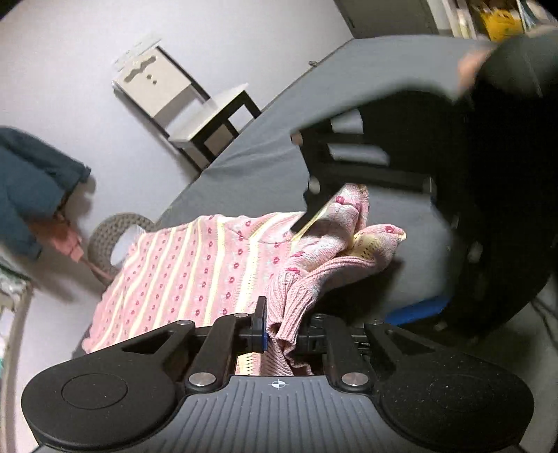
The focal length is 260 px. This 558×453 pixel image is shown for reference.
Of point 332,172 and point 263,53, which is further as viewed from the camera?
point 263,53

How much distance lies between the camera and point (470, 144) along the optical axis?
10.4 cm

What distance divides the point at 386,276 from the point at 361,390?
17.6cm

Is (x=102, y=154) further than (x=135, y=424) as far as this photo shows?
Yes

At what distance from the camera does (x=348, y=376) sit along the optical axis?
63 millimetres

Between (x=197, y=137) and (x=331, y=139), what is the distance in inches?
39.92

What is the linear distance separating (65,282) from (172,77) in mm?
1281

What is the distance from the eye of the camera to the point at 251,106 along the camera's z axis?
116.4cm

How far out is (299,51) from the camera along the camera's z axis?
5.312 feet

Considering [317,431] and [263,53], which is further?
[263,53]

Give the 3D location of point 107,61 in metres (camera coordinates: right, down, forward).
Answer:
(-0.942, -0.995, 0.930)

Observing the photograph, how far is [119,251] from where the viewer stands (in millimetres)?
1116

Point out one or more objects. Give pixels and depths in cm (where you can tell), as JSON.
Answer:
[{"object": "grey bed", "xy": [251, 174], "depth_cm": 44.0}, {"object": "pink sweater", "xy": [195, 272]}, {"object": "chair", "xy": [195, 107], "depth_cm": 136.1}]

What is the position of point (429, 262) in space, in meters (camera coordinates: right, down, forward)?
(0.132, 0.017, 0.204)

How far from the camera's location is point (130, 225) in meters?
1.369

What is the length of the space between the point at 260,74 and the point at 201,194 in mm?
1490

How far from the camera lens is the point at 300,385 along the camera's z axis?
0.063 metres

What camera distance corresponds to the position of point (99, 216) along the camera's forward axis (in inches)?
49.11
